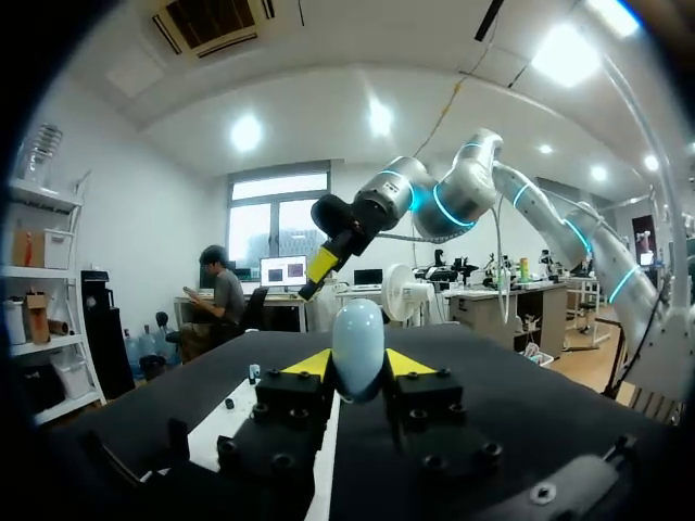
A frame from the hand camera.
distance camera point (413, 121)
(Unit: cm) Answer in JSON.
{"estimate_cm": 195}
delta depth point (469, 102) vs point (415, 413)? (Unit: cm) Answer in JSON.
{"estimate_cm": 143}
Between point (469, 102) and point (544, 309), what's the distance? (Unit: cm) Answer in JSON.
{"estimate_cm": 190}
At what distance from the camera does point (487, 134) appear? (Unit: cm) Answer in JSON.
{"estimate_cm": 50}
